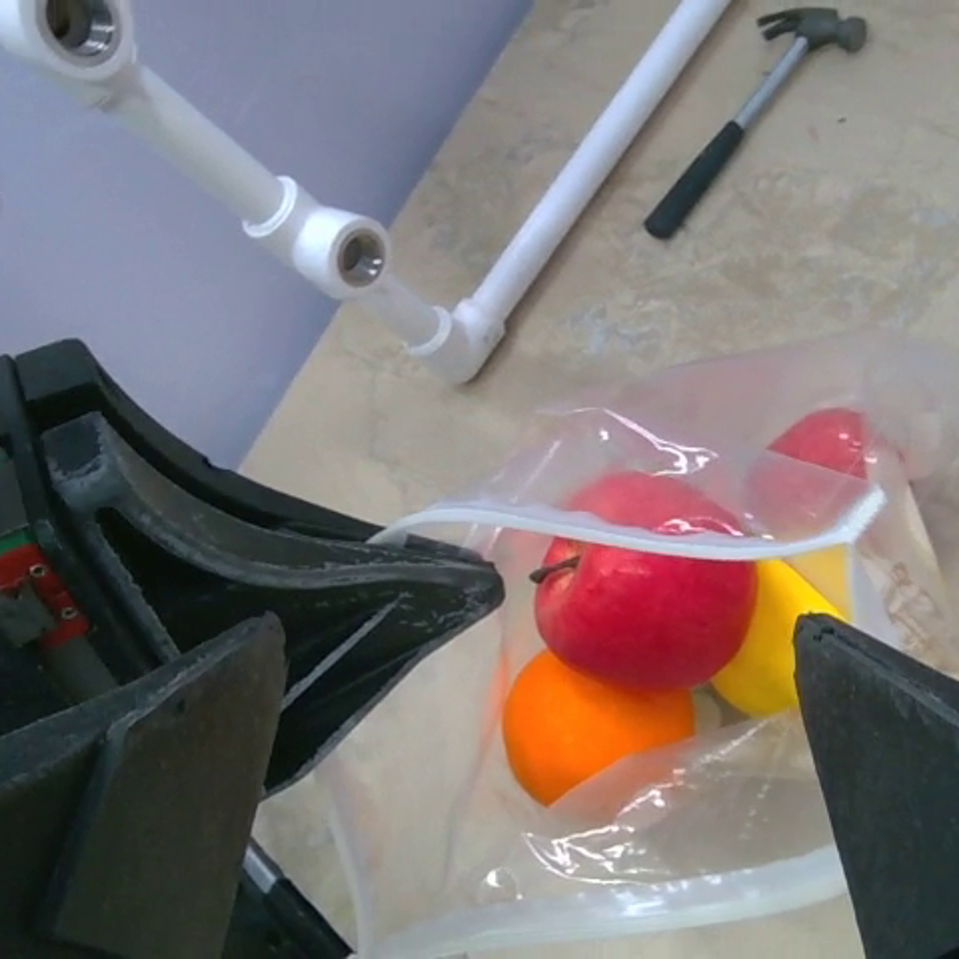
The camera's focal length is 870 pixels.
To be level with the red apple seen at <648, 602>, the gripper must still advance 3.4 inches.
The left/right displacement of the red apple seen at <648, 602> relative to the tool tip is 1.4 inches right.
